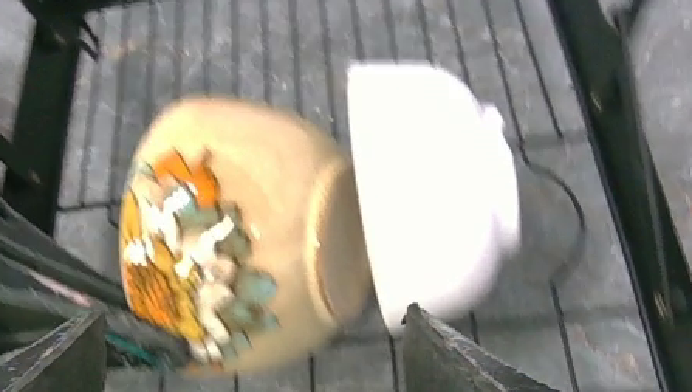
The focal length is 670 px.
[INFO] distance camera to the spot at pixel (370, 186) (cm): 22
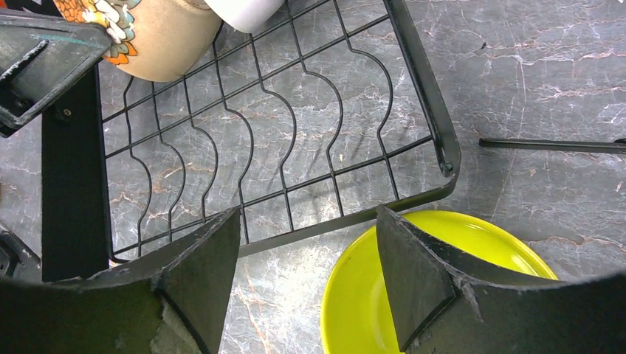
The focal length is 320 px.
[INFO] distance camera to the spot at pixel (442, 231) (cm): 17
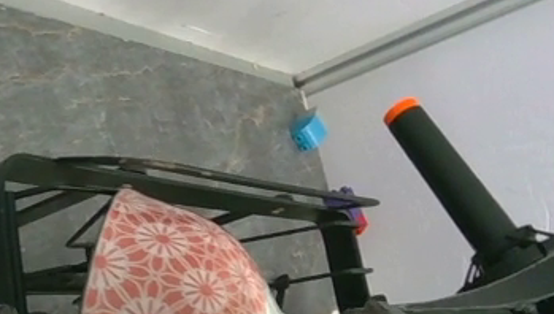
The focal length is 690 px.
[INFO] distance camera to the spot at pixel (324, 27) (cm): 86
